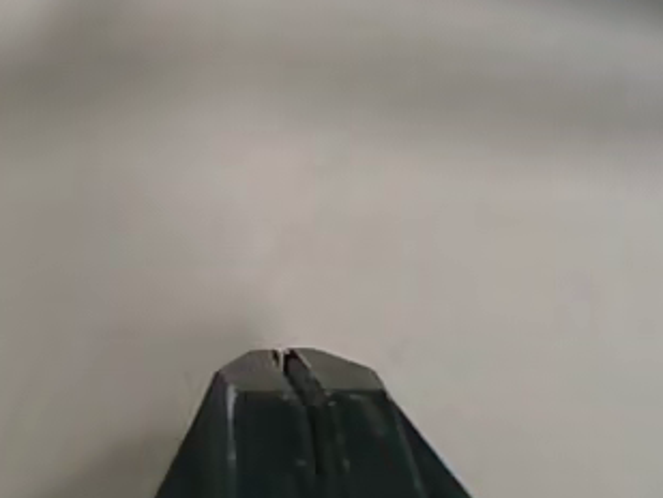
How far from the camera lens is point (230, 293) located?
11.9 centimetres

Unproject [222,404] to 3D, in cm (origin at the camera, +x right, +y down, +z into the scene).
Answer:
(-1.0, 1.4, 7.5)

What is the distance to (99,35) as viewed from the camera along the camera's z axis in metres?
0.14

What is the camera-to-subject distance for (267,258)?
122 mm

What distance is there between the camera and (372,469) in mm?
69

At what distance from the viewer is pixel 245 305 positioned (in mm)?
118

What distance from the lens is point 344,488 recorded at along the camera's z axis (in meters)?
0.07

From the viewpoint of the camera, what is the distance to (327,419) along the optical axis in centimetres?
7.4

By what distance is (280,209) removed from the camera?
12.7 centimetres

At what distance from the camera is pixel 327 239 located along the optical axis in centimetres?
12.5
